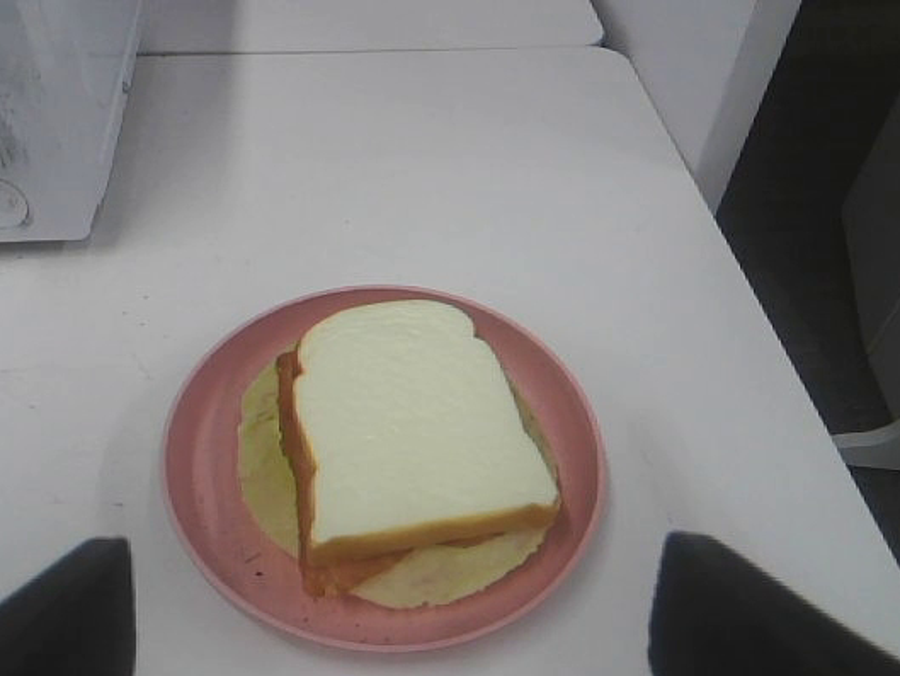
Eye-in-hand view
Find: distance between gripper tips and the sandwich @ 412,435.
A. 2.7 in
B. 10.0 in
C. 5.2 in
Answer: B. 10.0 in
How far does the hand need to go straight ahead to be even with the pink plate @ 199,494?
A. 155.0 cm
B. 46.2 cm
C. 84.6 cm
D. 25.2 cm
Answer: D. 25.2 cm
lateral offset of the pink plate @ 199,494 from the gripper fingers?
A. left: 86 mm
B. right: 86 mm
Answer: A. left: 86 mm
